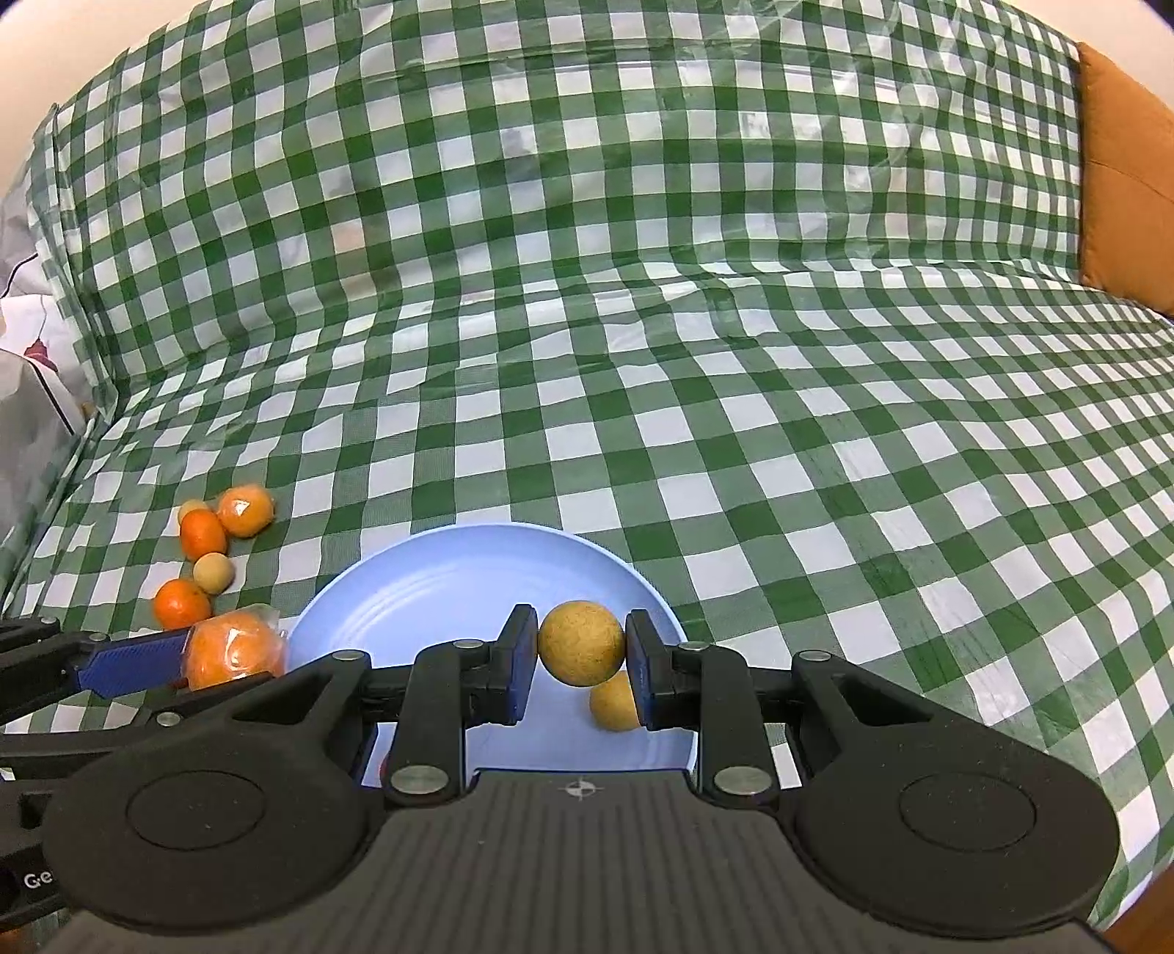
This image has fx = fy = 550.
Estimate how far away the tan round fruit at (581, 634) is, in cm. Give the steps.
True size ~ 2.1 cm
Edges: (581, 601), (581, 686)
Size in pixels = 686 - 601 = 85 px
Distance = focal length * true size / size in pixels = 550 * 2.1 / 85 = 13.6 cm
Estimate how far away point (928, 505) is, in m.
0.295
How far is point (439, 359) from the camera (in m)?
0.443
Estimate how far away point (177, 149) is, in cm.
36.9
